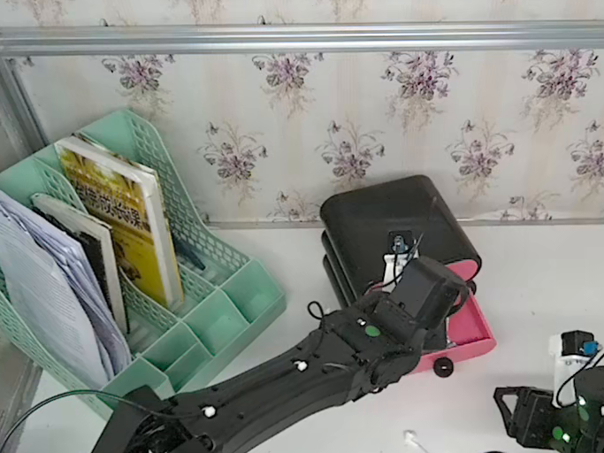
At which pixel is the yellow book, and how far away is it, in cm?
(127, 195), 92.8 cm
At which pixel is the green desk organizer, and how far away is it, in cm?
(86, 243), 92.9 cm
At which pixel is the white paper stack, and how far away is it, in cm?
(49, 272), 77.6 cm
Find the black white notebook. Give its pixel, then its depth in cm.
(100, 239), 92.4 cm
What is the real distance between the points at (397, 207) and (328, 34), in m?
0.28
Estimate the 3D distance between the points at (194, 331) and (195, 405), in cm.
49.9
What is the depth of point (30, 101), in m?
1.05
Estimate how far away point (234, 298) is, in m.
1.05
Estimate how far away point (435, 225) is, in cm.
99.6
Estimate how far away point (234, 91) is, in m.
1.06
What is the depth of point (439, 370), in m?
0.93
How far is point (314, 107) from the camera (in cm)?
108.7
